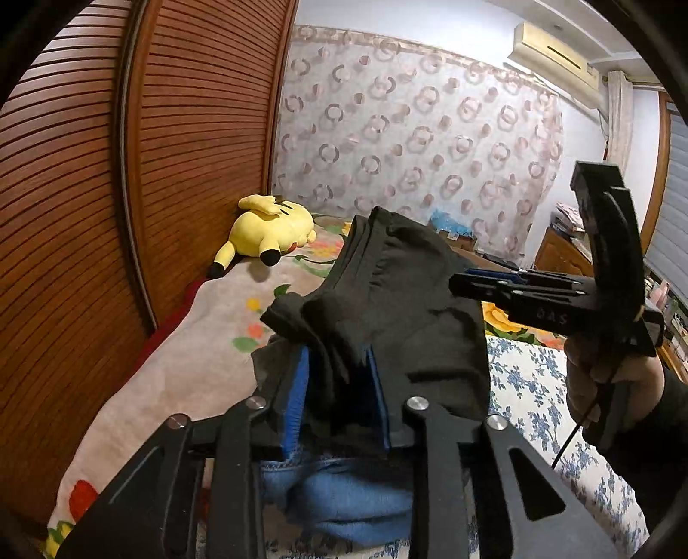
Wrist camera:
**The folded pants at (409, 301) or the spot at pixel (238, 156): which one is nearer the camera? Tell me briefly.**
Closer: the folded pants at (409, 301)

**From the camera, how far is the spot at pixel (397, 122)? Use centimetres. Answer in a sentence.**
The camera is 159.0 centimeters from the spot at pixel (397, 122).

**Find the depth of the spot at pixel (292, 193). Use centimetres. Answer in a sentence.**
That's 204.1 centimeters.

**What's the distance to the spot at pixel (308, 223) from the camera position? Use centimetres. Tell me briefly.**
106.3 centimeters from the camera.

